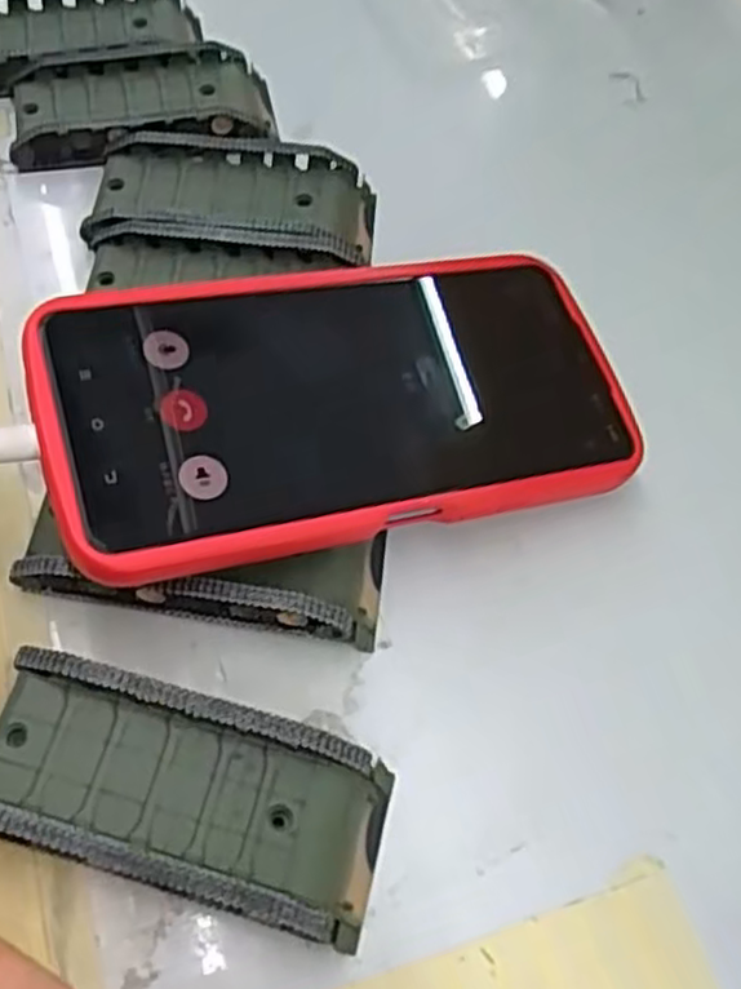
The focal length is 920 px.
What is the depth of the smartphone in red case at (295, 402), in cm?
25.6
